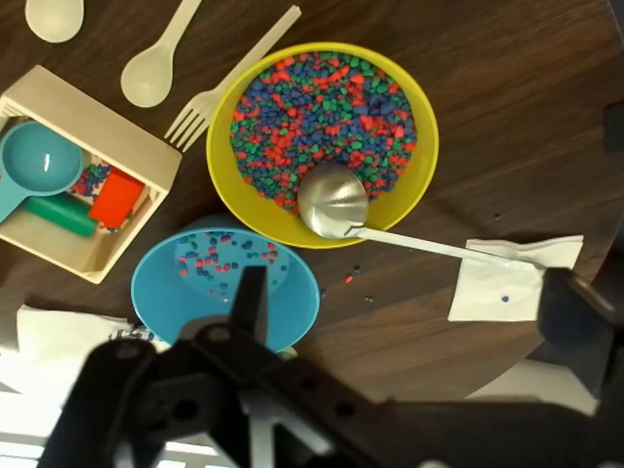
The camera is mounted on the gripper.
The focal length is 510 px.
Query: Tell me the distance from the camera to pixel column 219, row 357. [cm] Answer in JSON.
Result: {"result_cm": 10.7}
Query: In this picture, how far from the camera is the blue bowl at column 160, row 290? [cm] Answer in JSON.
Result: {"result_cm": 49.4}
Query: Does the camera see pixel column 216, row 428 from a shorter distance than pixel column 255, row 184? Answer in JSON.
Result: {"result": true}
